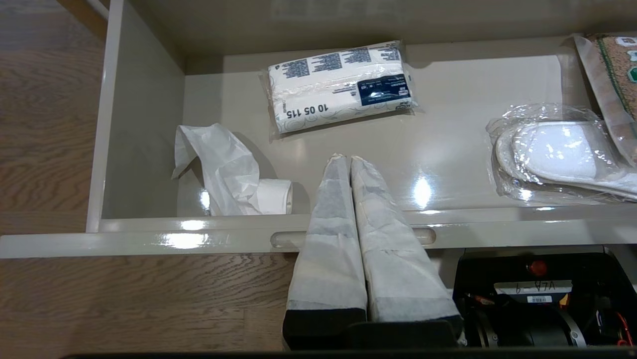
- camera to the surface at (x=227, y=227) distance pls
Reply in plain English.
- The depth of the surface at (x=227, y=227) is 31.4 cm.
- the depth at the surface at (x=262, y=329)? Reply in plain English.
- Relative to the camera, the surface at (x=262, y=329) sits at a depth of 79.6 cm.
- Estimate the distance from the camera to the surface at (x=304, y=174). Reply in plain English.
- The surface at (x=304, y=174) lies at roughly 46.4 cm from the camera.
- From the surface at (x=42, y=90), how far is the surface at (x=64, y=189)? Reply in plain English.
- Measured in 3D, the distance from the surface at (x=42, y=90) to the surface at (x=64, y=189) is 32.5 cm.
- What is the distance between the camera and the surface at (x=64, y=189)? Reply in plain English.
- Relative to the camera, the surface at (x=64, y=189) sits at a depth of 89.6 cm.
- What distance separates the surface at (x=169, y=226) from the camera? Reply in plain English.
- The range from the camera to the surface at (x=169, y=226) is 31.7 cm.
